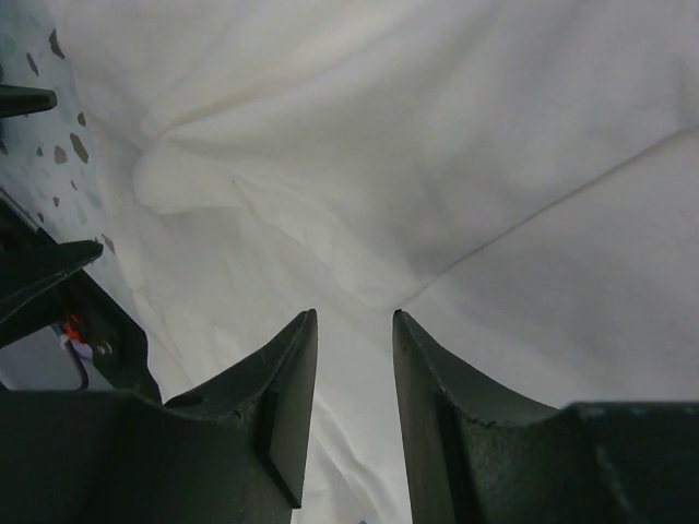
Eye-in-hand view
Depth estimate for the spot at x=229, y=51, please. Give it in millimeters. It's roughly 183 mm from the lens.
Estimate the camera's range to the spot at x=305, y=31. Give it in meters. The spot at x=305, y=31 sits about 0.159 m away.
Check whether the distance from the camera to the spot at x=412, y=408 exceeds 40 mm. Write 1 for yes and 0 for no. 1
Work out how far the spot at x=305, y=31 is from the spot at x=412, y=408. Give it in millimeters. My estimate is 139 mm.
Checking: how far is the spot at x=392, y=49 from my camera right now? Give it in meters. It's roughly 0.144 m from the lens.
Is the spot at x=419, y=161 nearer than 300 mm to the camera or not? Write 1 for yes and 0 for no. 1
